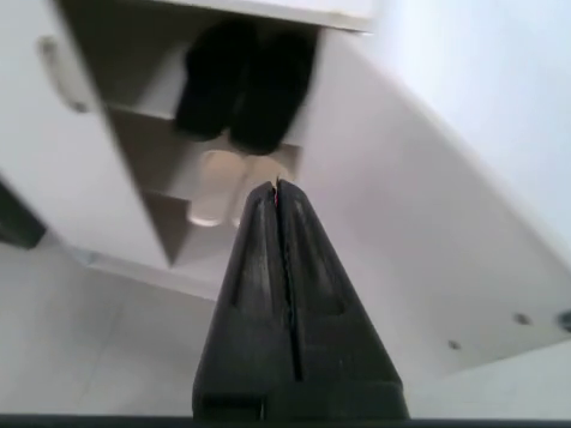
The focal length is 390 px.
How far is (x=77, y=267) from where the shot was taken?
3.261 ft

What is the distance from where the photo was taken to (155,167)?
0.746 meters

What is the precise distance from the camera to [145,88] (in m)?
0.572

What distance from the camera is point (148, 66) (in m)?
0.587

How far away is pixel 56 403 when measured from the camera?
2.838 feet

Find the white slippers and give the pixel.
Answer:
(214,178)

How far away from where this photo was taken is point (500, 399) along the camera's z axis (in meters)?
0.946

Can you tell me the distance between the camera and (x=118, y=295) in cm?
96.0

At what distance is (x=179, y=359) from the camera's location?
91.7cm
